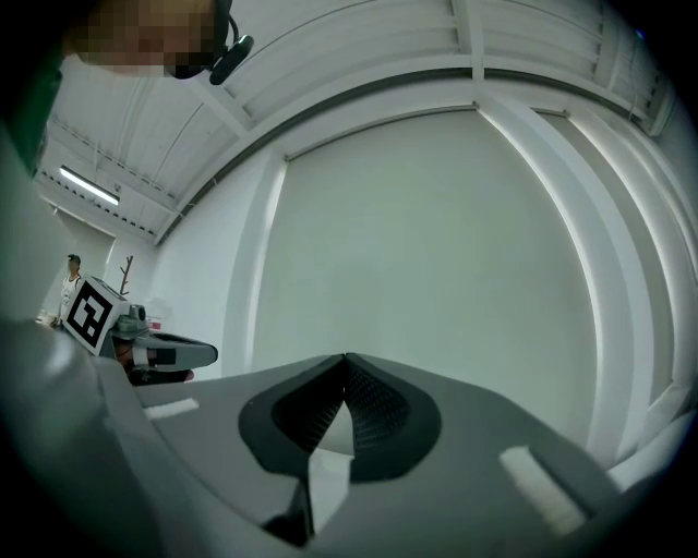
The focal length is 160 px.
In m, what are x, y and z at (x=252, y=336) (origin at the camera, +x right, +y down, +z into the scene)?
(-0.504, 0.316, 0.763)

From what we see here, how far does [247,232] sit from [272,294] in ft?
1.54

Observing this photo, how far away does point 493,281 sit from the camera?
0.41 meters

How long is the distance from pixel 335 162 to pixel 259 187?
0.58 m

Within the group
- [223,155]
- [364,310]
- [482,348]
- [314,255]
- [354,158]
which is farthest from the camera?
[223,155]

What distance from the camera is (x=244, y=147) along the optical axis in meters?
1.31

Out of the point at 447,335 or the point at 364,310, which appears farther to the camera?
the point at 364,310

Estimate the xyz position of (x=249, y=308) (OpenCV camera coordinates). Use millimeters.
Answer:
(-549, 182, 819)

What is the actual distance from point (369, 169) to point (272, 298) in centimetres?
83.9

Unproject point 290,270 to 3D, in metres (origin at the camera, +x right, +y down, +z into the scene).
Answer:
(-0.280, -0.025, 0.766)

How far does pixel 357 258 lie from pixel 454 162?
639 millimetres

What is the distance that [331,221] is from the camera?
0.77m

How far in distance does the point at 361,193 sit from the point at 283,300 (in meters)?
0.63

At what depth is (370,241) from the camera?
638 mm

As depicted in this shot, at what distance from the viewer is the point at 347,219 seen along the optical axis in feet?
2.39

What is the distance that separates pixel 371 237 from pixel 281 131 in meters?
1.59

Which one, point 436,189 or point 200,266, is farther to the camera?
point 200,266

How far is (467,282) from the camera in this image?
1.451 ft

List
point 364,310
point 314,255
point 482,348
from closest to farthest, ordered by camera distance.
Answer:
point 482,348, point 364,310, point 314,255

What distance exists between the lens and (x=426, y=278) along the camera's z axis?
0.50m

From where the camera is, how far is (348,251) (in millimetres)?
664

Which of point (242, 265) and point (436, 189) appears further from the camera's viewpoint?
point (242, 265)

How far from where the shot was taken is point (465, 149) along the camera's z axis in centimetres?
58.7
